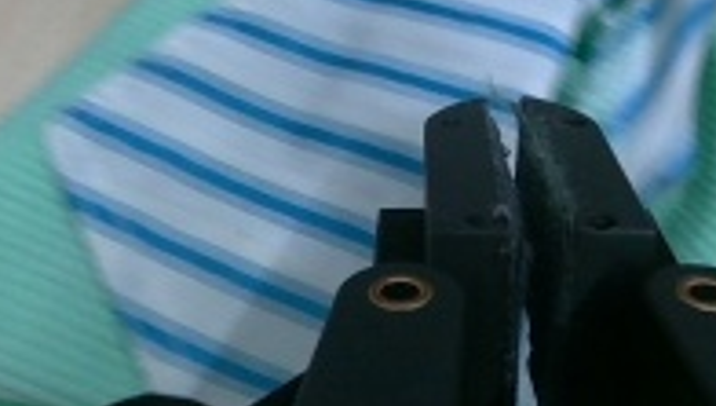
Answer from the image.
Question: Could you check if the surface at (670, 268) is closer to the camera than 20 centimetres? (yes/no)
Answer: yes

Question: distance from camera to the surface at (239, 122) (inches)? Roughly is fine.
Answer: 6 inches

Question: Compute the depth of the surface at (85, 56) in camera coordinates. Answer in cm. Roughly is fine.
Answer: 18 centimetres

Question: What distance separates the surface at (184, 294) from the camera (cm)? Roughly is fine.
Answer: 15 centimetres

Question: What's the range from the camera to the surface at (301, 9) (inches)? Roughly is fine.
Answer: 7 inches

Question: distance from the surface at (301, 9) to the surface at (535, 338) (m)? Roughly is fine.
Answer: 0.11 metres

